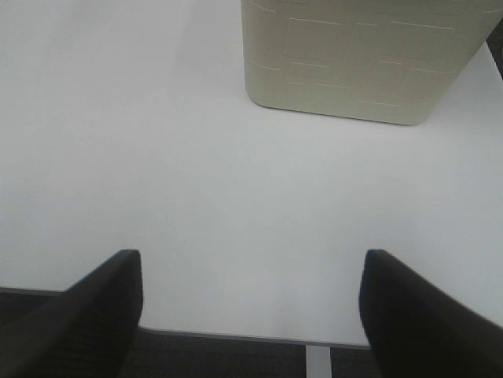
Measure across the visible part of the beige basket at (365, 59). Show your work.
Actual span ~ 19.4 cm
Edge pixels: (244, 62), (468, 62)
Span in the image = 468 - 244 = 224 px
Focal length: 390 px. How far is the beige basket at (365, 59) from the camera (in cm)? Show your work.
Depth = focal length * actual span / span in the image = 390 * 19.4 / 224 = 33.8 cm
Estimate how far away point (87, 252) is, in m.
0.34
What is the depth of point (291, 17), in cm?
31.0
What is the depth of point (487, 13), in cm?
27.9
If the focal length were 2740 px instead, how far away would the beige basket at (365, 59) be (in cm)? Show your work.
Depth = focal length * actual span / span in the image = 2740 * 19.4 / 224 = 237.3 cm
